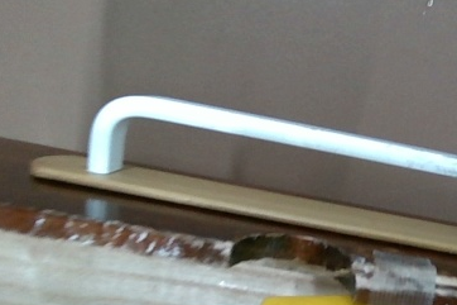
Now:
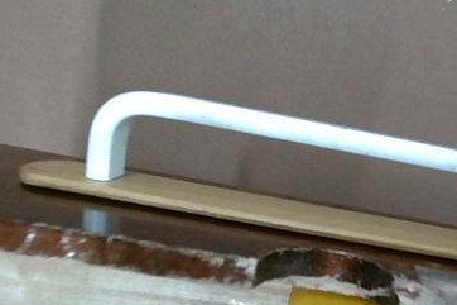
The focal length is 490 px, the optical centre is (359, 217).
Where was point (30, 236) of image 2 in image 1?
[40, 221]
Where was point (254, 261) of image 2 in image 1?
[230, 244]
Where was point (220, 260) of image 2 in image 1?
[200, 243]
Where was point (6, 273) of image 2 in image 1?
[19, 256]
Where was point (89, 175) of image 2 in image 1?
[90, 169]
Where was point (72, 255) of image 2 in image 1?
[75, 237]
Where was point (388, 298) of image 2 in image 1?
[347, 278]
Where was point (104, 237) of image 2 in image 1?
[102, 222]
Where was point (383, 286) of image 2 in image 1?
[344, 268]
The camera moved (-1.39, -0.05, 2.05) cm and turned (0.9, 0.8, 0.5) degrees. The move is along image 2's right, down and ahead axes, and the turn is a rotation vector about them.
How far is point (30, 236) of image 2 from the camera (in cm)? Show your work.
Same point in image 1: (40, 221)
Lens distortion: small
Without the rotation = (40, 221) rotated by (-0.9, -0.8, -0.5) degrees = (30, 232)
Shift in y = 232 - 236 = -4 px, too small to triangulate
Depth by eye ≈ 12.1 cm
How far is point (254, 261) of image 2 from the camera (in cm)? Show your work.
Same point in image 1: (230, 244)
Lens distortion: small
Without the rotation = (230, 244) rotated by (-0.9, -0.8, -0.5) degrees = (223, 253)
Shift in x = 223 - 254 = -31 px
Pixels from centre = 223 - 359 = -136 px
Depth = (focal length * move right - pixels from centre * move ahead) / shift = (490 * (-1.39) - (-136) * 2.05) / (-31) = (-681.1 - (-278.8)) / (-31) = -402.3 / (-31) = 13.0 cm
